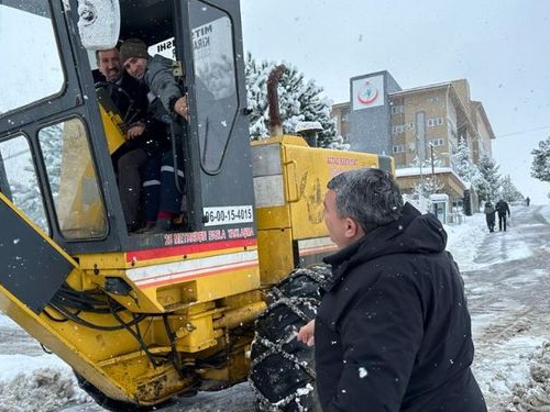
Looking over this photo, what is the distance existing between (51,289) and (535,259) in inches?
532

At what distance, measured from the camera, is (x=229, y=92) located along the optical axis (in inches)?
151

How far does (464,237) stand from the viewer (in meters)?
23.7

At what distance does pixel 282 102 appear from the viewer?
647 inches

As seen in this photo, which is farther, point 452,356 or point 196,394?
point 196,394

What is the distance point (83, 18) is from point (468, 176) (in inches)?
2358

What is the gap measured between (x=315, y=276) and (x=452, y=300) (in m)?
1.94

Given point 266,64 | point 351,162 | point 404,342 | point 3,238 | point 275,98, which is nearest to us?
point 404,342

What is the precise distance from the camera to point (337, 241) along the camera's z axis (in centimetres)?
191

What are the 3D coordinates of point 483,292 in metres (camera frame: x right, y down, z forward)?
(3.50, 1.46, 10.10)

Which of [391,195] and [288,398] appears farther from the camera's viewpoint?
[288,398]

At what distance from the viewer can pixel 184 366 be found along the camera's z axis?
3985 mm

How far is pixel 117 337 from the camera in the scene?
3.57 meters

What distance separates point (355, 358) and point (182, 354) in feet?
8.48

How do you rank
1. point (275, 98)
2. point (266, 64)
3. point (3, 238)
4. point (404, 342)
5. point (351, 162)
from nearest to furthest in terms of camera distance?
point (404, 342)
point (3, 238)
point (275, 98)
point (351, 162)
point (266, 64)

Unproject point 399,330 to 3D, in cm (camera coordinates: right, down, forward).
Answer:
(34, 34, 162)

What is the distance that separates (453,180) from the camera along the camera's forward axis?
4858 centimetres

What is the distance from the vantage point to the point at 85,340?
334 cm

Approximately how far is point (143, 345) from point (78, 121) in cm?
139

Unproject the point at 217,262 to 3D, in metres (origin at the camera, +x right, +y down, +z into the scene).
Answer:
(-0.37, 0.36, 3.71)

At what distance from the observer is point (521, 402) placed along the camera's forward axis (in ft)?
14.5

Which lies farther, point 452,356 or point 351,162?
point 351,162

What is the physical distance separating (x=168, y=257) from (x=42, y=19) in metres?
1.48
